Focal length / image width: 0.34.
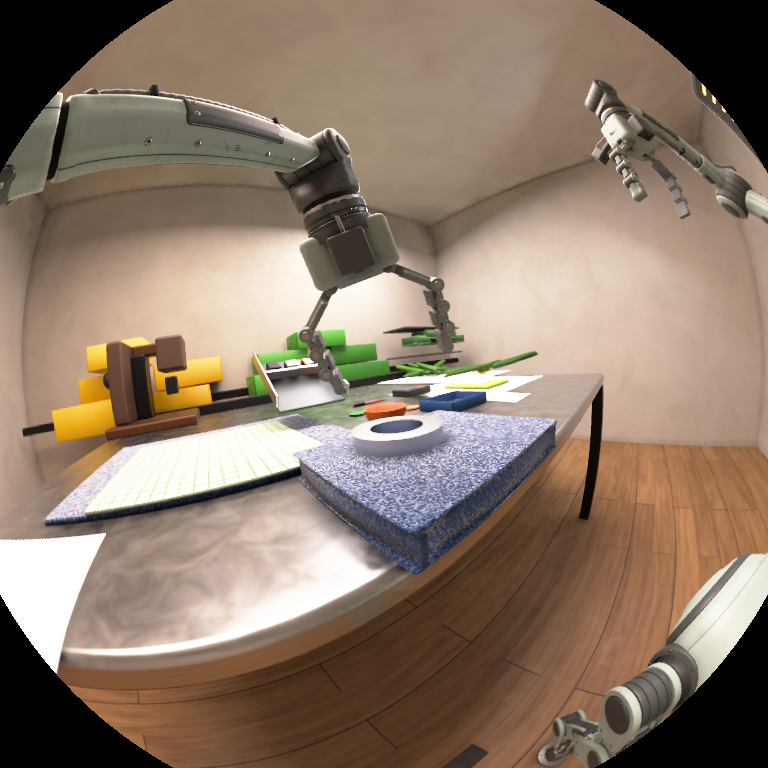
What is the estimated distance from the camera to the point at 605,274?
1667 millimetres

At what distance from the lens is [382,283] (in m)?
2.71

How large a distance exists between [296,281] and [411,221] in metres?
1.89

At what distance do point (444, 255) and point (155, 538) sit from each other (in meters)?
3.63

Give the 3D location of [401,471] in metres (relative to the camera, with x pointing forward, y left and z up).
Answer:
(0.263, -0.018, -0.091)

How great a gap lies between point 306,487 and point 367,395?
100.0 cm

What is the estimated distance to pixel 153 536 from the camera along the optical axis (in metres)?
0.18

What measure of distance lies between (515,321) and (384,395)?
2053 millimetres

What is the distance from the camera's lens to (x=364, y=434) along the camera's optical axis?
0.34 meters

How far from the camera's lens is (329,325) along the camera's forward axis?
7.666ft

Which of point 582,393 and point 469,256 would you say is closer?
point 582,393

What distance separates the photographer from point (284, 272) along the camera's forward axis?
2056 millimetres

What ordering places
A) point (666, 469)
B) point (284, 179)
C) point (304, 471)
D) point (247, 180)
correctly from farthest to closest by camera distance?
1. point (247, 180)
2. point (666, 469)
3. point (304, 471)
4. point (284, 179)

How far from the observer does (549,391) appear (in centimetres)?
78.5

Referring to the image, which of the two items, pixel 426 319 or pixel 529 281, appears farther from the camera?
pixel 426 319

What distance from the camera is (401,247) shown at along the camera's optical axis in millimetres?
2885

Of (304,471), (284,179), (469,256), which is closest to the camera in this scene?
(284,179)

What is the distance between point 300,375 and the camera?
831 mm

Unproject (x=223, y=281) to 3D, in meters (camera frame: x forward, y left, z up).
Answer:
(1.737, 1.287, 0.822)

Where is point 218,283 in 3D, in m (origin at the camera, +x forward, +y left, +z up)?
(1.712, 1.319, 0.801)

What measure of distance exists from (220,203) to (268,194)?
481 mm

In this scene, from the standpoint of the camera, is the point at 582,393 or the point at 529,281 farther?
the point at 529,281

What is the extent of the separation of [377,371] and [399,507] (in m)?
1.81
